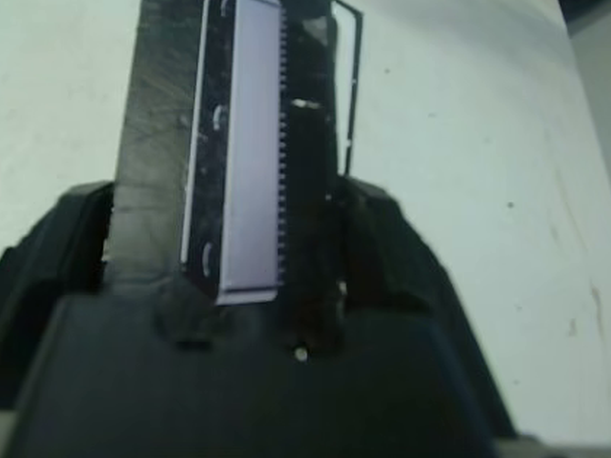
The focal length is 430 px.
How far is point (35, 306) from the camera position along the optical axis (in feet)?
0.214

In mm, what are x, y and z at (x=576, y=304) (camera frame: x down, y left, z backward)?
(36, -127, -232)

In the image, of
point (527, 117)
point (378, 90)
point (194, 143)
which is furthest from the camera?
point (527, 117)

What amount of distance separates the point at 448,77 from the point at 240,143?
19.6 cm

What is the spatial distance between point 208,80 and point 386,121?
12.8 centimetres

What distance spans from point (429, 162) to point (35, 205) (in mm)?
175

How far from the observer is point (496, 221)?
0.227m

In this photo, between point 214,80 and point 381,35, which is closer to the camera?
point 214,80

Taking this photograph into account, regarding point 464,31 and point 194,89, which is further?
point 464,31

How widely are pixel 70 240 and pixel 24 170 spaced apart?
0.244 ft

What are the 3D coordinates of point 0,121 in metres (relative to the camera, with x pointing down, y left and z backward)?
(-0.037, 0.104, -0.131)

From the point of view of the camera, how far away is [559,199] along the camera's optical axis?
264 mm

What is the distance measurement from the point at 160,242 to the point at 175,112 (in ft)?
0.107

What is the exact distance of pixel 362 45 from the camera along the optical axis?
232 millimetres

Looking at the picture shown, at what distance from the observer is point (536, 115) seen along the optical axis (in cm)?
29.3

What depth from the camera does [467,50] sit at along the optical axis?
0.287 meters

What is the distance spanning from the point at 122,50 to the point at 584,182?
26.9 centimetres

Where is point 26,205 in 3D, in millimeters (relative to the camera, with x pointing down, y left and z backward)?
(-8, 89, -124)

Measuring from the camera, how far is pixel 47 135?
0.453ft

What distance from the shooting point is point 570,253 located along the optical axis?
9.73 inches

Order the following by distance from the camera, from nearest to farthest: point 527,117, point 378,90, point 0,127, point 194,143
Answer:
point 194,143 → point 0,127 → point 378,90 → point 527,117

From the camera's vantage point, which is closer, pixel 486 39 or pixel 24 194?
pixel 24 194

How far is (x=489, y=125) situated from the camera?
26.1 centimetres
